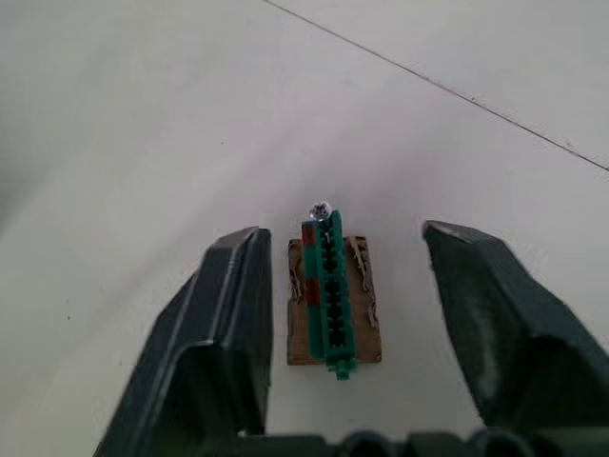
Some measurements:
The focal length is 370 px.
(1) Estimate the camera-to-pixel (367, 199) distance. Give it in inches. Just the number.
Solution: 5.0
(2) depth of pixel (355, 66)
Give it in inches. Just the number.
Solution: 6.3
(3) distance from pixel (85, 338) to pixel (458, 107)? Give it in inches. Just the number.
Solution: 6.0
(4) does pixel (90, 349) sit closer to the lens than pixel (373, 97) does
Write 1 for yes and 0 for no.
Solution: 1
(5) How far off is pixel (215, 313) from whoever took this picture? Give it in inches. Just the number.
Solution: 2.4
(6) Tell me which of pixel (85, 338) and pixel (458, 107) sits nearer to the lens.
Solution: pixel (85, 338)
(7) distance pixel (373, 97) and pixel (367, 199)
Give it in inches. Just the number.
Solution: 1.9
